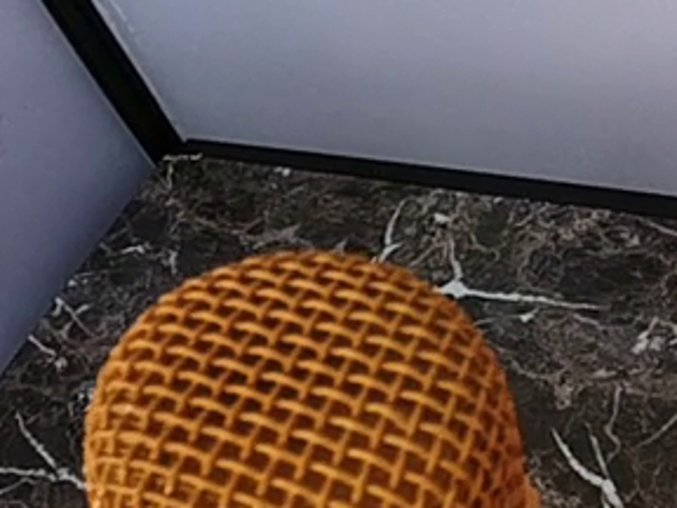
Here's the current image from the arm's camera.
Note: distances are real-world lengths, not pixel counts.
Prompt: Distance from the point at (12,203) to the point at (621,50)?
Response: 536 mm or so.

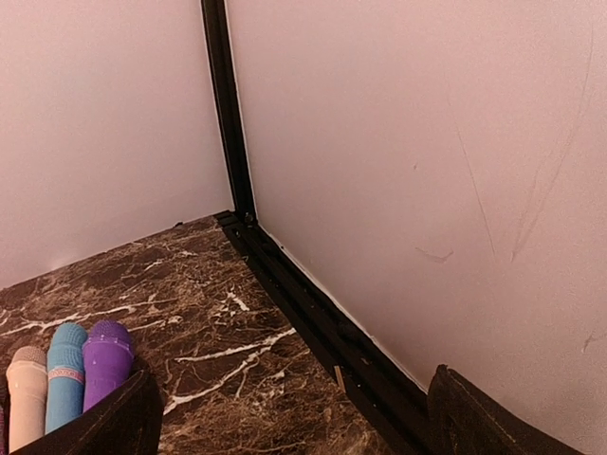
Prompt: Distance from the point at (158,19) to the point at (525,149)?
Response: 498 mm or so.

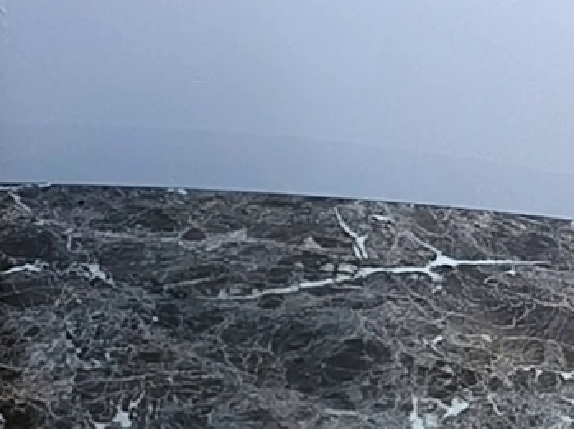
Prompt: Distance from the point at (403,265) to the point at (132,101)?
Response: 251 mm or so.

